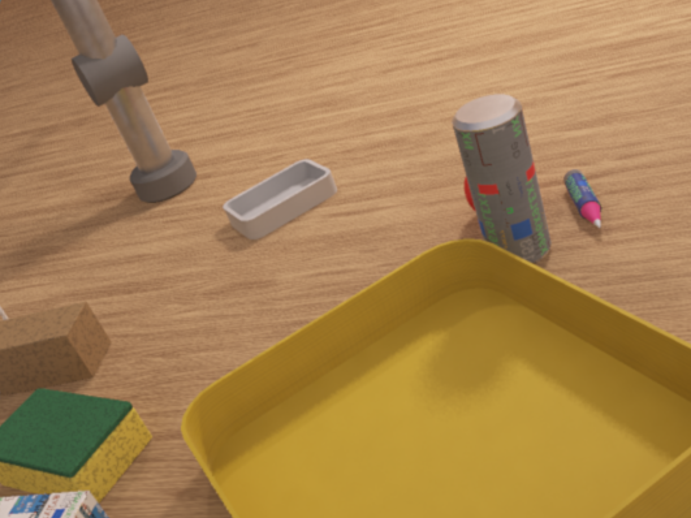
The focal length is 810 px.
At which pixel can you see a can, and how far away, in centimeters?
(502, 175), 60.8 centimeters

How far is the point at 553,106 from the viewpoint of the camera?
0.882 meters

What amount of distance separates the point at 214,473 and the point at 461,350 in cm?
19.8

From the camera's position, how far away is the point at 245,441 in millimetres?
586

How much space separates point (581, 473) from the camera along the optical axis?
0.468m

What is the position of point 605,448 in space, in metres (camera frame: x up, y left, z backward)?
(-0.113, -0.155, -0.476)

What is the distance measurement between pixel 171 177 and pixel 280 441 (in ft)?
1.665

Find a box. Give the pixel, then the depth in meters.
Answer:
(43, 349), 0.713 meters

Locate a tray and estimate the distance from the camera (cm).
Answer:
(277, 191), 91.3 cm

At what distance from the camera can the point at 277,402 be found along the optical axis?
1.992ft

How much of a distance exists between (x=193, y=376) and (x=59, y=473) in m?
0.143

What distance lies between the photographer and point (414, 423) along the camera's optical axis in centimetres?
54.5

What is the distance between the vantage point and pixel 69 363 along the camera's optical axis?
2.361 ft

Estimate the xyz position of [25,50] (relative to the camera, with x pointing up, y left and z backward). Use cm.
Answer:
(53.7, 82.3, -211.7)

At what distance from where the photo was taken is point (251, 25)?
1590mm

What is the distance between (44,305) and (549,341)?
0.560 metres

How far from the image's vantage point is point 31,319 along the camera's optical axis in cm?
74.6
